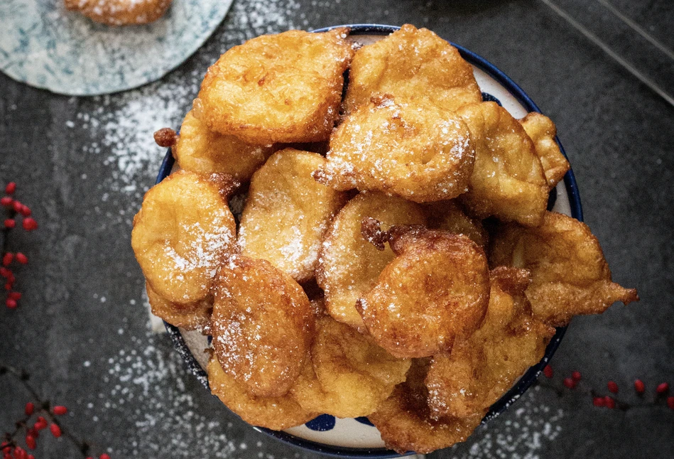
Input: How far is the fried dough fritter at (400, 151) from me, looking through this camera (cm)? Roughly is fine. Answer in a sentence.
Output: Seen from the camera, the fried dough fritter at (400, 151) lies at a depth of 47 centimeters.
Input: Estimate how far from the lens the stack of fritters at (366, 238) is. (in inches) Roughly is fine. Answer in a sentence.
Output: The distance between the lens and the stack of fritters at (366, 238) is 19 inches.
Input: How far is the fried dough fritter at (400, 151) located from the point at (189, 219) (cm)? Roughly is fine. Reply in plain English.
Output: Straight-line distance, the fried dough fritter at (400, 151) to the point at (189, 219): 12 centimeters.
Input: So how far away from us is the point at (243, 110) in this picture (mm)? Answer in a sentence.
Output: The estimated depth of the point at (243, 110) from the camera is 502 millimeters.
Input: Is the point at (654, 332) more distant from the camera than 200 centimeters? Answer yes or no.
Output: no
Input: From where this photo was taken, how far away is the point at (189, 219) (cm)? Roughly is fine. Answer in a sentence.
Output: Relative to the camera, the point at (189, 219) sits at a depth of 51 centimeters.
